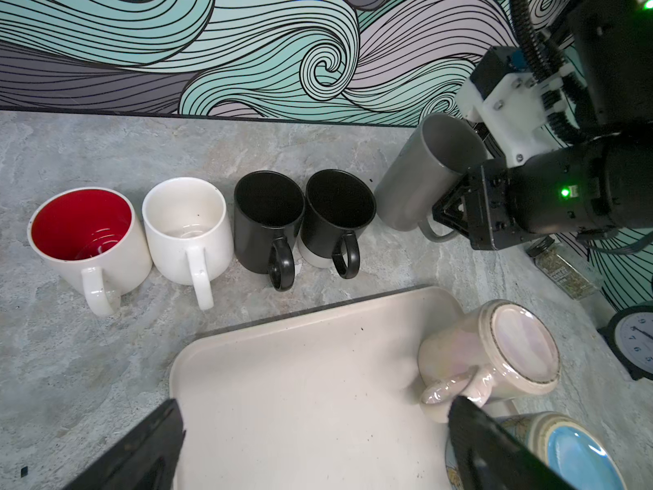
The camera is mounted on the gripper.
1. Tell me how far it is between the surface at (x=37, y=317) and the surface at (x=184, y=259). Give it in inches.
6.3
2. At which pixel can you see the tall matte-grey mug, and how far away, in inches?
(x=416, y=182), 11.5 in
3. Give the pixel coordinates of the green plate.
No green plate in view
